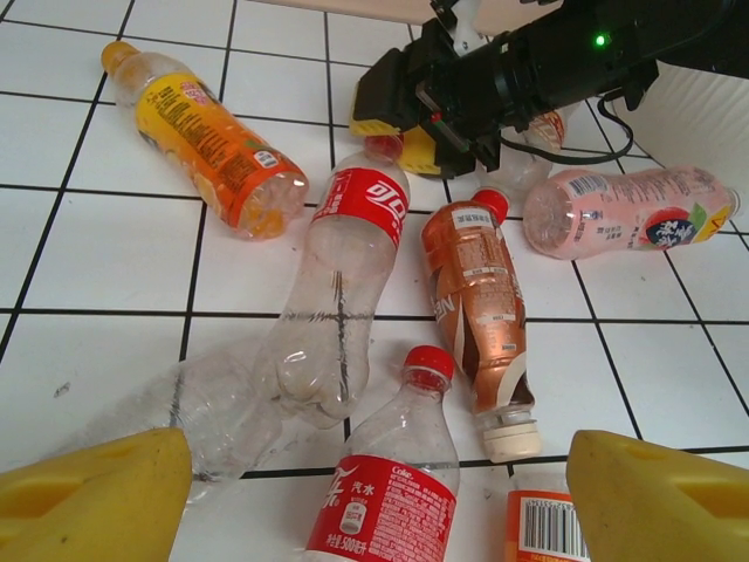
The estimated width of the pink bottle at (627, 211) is 6.3 cm.
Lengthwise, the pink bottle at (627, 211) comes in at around 18.6 cm.
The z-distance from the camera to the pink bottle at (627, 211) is 35.4 cm.
